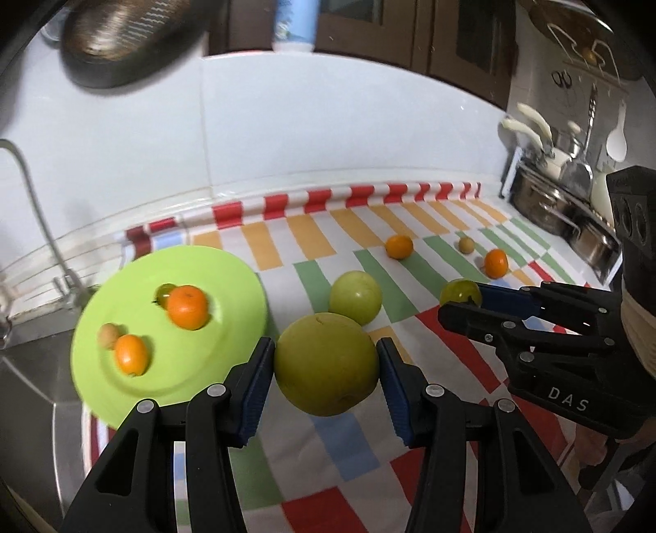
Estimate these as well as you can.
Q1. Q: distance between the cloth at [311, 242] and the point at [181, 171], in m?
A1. 0.206

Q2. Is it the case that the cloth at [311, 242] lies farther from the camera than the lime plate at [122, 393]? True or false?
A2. True.

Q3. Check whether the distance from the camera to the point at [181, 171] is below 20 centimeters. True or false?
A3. False.

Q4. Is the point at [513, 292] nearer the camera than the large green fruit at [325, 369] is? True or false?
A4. False.

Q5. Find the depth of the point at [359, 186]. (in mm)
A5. 380

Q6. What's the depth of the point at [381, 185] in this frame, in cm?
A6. 39.3

